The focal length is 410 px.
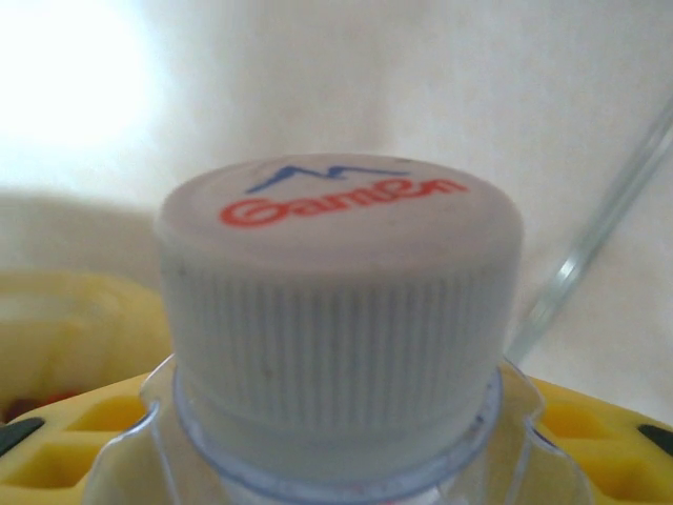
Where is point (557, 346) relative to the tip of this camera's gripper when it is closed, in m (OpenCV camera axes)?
(0.459, 0.168, 0.748)

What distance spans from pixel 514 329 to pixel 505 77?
54.8cm

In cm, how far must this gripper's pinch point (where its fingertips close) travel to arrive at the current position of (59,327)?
42.1

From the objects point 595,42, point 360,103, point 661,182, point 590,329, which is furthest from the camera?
point 590,329

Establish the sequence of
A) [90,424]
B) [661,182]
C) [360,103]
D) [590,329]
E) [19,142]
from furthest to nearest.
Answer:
1. [590,329]
2. [661,182]
3. [360,103]
4. [19,142]
5. [90,424]

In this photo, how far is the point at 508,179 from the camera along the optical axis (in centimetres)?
65.3

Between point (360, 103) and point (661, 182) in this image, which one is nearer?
point (360, 103)

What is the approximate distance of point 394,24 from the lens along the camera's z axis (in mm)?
469

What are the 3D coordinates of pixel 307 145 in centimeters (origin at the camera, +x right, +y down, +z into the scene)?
(-3.4, -12.9, 50.7)

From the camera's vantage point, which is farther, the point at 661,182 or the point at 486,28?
the point at 661,182

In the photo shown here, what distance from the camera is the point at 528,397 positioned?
0.238 feet

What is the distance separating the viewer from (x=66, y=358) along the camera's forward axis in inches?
16.60

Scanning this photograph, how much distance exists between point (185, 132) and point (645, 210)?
78.3 centimetres

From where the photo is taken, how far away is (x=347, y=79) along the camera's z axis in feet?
1.58

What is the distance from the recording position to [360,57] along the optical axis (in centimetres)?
47.4

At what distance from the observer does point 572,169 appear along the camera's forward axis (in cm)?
69.5

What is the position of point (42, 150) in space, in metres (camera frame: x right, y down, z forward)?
(-0.299, -0.102, 0.416)

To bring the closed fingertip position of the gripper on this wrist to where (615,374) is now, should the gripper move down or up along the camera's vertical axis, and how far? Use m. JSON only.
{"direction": "down", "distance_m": 0.195}

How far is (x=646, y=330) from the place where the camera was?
0.71m

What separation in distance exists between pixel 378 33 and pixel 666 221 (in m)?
0.61

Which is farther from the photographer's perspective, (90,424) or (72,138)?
(72,138)

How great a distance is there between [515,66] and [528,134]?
11.0 cm

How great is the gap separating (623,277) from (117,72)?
86.0 centimetres

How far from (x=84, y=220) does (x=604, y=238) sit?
0.87 metres

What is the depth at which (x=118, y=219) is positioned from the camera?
0.48 m

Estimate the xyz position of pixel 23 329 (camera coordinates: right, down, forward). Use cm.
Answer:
(-30.0, 7.6, 39.2)

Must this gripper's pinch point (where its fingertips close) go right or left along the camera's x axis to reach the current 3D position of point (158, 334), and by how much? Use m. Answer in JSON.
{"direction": "left", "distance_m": 0.180}
